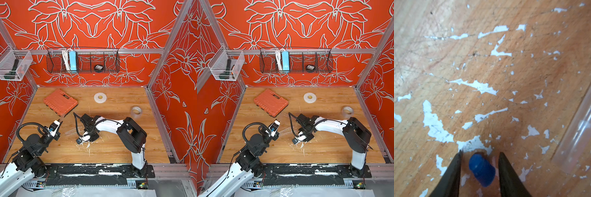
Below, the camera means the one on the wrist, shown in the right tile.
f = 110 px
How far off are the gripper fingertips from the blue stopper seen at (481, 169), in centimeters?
0.9
